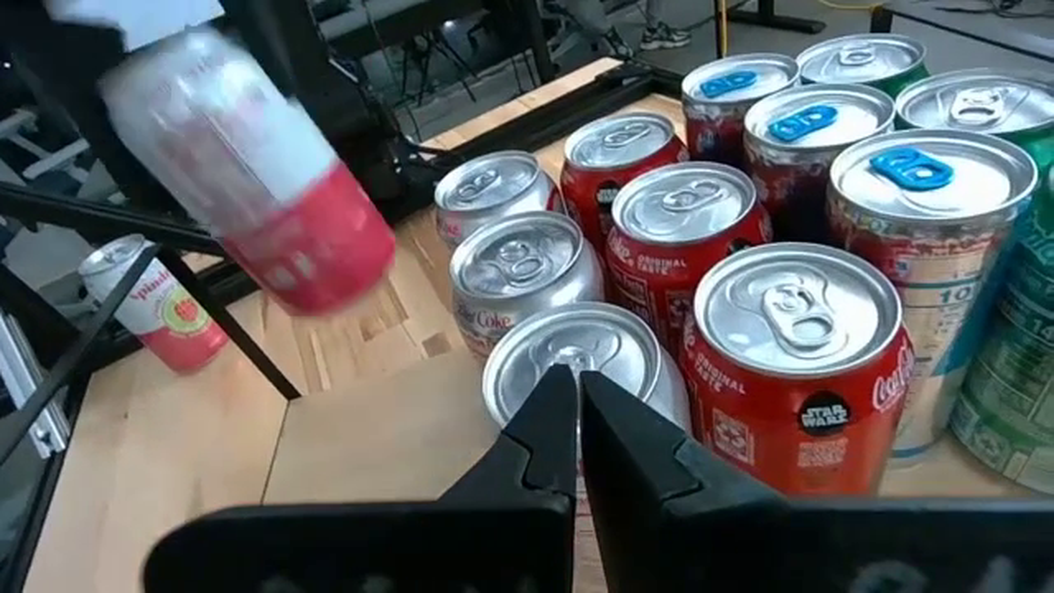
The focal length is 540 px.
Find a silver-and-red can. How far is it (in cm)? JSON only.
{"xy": [162, 315], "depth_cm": 46.1}
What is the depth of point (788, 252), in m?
0.169
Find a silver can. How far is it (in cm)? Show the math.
Position in the image: (524, 264)
Edges: (454, 307), (585, 241)
Apparent size = sqrt((585 - 454)**2 + (307 - 241)**2) = 147 px
True size ~ 5.6 cm
Depth = focal length * true size / apparent size = 540 * 5.6 / 147 = 20.6 cm
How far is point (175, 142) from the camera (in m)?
0.197
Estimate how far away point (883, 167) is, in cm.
16.9
